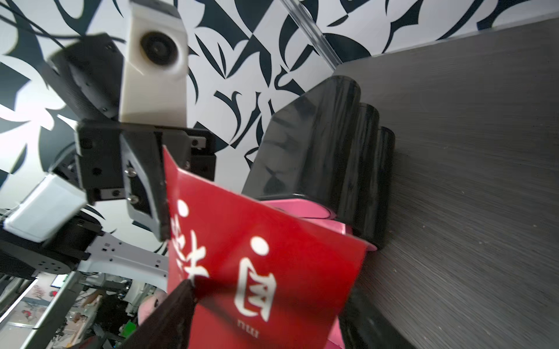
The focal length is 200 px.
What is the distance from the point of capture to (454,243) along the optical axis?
24.2 cm

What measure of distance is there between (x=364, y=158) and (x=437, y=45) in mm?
346

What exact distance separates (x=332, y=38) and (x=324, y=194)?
654 millimetres

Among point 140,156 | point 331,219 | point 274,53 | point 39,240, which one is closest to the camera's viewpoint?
point 140,156

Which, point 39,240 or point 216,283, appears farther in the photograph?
point 39,240

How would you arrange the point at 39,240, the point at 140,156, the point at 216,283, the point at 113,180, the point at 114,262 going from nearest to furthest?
the point at 216,283
the point at 140,156
the point at 113,180
the point at 39,240
the point at 114,262

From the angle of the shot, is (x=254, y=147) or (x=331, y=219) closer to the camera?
(x=331, y=219)

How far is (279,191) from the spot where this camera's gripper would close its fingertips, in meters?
0.16

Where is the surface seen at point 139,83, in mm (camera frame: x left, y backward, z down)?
(94, -140, -62)

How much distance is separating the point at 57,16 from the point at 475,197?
891mm

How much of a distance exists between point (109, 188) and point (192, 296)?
13.3 centimetres

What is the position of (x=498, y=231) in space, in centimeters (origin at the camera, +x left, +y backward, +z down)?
(-25.6, -21.9, 5.8)

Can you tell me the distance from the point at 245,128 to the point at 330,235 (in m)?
0.70

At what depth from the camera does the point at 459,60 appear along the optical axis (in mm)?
356

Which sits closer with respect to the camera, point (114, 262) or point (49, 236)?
point (49, 236)

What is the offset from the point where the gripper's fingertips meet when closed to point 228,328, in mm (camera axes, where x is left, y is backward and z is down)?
(18, 12, 10)

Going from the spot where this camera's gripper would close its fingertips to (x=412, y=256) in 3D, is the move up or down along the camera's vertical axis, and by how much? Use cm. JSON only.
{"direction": "down", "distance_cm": 5.3}

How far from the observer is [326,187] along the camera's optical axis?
0.23 meters

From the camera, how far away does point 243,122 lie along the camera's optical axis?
0.72 m

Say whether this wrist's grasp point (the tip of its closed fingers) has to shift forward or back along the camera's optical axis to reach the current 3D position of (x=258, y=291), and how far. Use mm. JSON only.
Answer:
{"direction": "back", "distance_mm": 20}

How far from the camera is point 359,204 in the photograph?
0.27 m

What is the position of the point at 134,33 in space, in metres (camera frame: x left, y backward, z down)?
(0.079, -0.114, -0.078)

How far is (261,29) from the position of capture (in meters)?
0.64

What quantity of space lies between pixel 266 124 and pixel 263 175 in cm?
46.8

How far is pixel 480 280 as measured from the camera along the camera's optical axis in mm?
212

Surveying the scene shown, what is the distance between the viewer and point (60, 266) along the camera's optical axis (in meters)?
0.34

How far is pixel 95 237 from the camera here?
0.39 m
